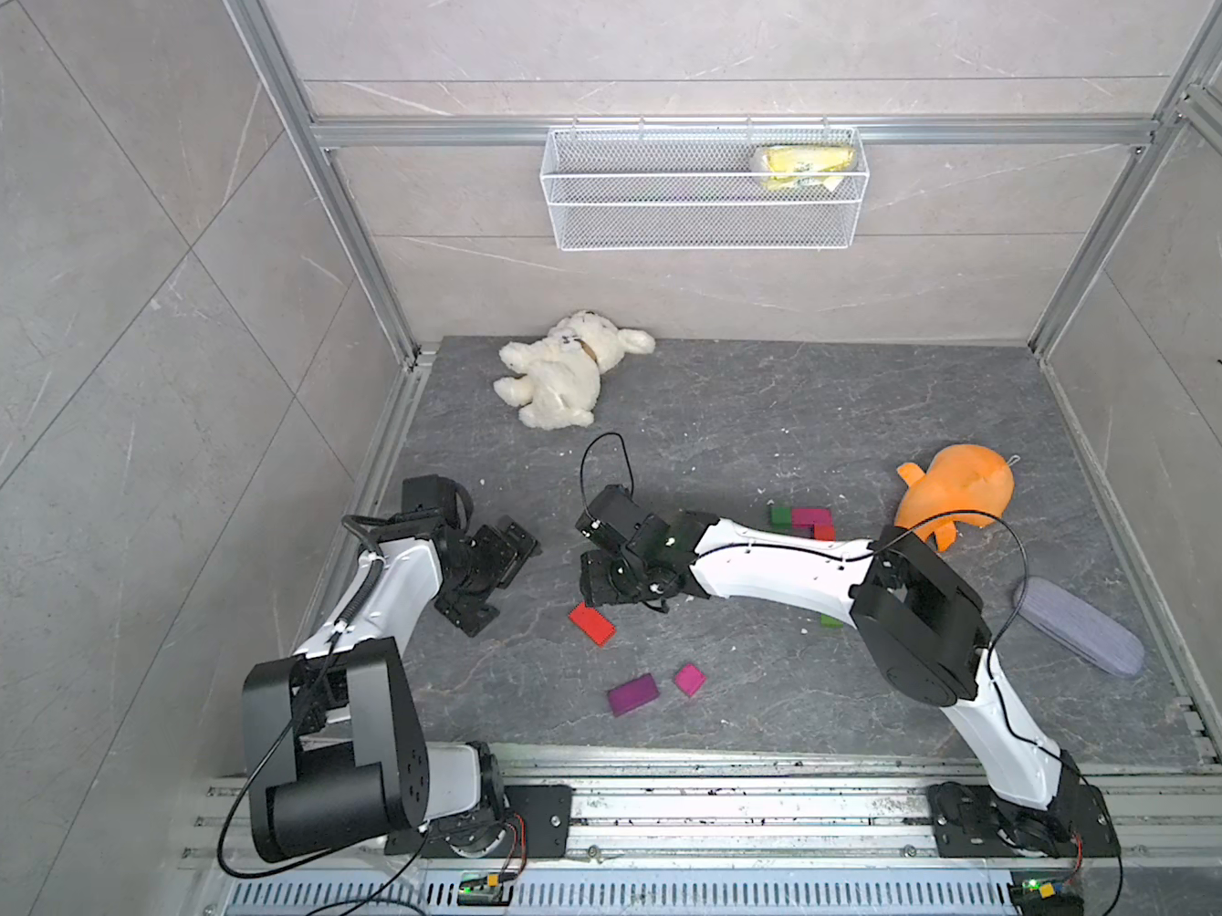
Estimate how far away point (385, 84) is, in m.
0.904
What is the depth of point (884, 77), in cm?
89.4
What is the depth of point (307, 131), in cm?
91.8
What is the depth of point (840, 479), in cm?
105.3
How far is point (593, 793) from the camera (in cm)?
78.3
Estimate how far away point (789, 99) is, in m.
0.919
